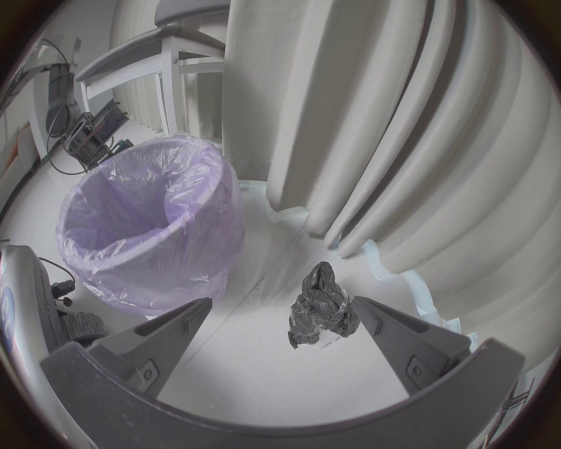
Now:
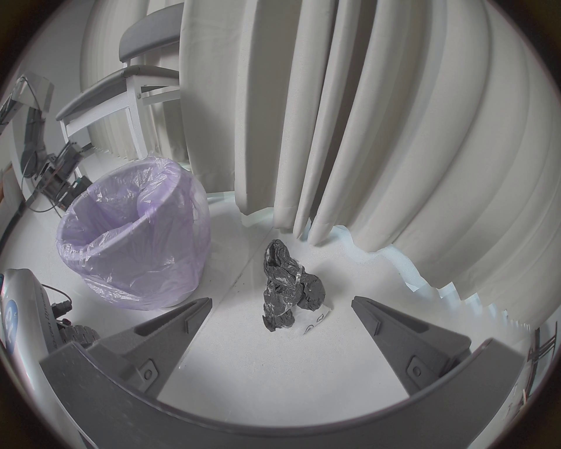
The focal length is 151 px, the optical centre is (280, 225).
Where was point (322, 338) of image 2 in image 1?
[335, 354]
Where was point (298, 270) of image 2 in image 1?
[343, 300]
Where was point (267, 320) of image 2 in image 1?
[292, 336]
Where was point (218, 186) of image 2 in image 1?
[249, 174]
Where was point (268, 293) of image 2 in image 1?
[298, 310]
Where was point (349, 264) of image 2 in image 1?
[371, 283]
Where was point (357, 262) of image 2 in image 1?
[379, 281]
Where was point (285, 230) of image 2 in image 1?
[315, 236]
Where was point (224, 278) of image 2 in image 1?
[245, 278]
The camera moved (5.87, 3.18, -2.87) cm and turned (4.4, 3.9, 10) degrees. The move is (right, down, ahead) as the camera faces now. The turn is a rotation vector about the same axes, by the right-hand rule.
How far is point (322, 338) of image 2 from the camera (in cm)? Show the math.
Same point in image 1: (335, 354)
Lens distortion: too large to triangulate
Depth by eye ≈ 26.4 cm
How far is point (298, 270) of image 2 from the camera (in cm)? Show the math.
Same point in image 1: (343, 300)
Lens distortion: too large to triangulate
Depth by eye ≈ 19.5 cm
